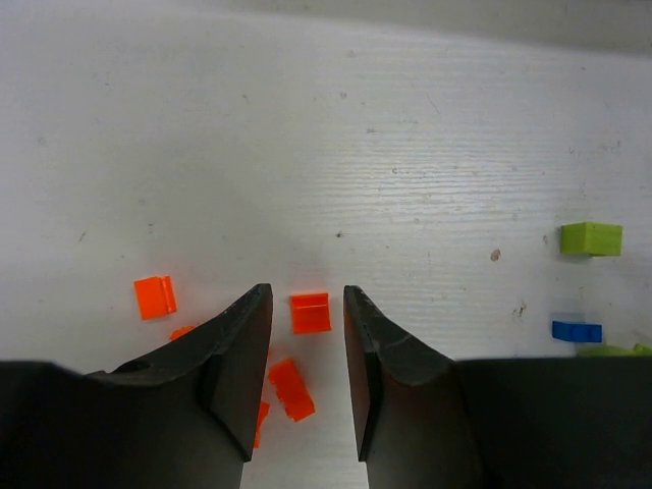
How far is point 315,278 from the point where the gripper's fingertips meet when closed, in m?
0.02

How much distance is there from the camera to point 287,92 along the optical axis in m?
0.18

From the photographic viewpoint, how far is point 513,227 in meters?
0.18

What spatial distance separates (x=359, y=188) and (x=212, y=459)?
0.414 feet

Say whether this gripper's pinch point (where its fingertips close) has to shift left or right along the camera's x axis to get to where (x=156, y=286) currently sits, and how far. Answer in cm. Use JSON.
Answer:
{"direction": "left", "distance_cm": 6.2}

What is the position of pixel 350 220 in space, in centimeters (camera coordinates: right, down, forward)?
(1.0, -1.3, 17.5)

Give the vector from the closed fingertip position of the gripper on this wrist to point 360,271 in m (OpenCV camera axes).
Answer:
(0.020, -0.007, 0.025)

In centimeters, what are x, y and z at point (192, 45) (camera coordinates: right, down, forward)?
(-6.1, -9.1, 17.6)

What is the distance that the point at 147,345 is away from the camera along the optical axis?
0.17 m

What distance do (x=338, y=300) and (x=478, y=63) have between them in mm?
126

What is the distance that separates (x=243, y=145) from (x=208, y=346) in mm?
111

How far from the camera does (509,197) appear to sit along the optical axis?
179 mm

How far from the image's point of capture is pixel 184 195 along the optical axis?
172mm

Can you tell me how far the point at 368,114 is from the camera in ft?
0.58

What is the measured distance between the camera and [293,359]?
0.562 feet

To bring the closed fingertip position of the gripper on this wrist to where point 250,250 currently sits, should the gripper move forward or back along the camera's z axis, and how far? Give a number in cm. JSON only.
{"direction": "forward", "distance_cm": 2.3}

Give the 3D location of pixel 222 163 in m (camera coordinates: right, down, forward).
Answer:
(-0.046, -0.038, 0.174)

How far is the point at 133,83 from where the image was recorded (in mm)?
173

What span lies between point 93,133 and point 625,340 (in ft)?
0.83

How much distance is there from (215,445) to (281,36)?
168 millimetres

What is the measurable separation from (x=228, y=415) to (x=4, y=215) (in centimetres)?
15.1

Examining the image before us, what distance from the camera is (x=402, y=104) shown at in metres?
0.18
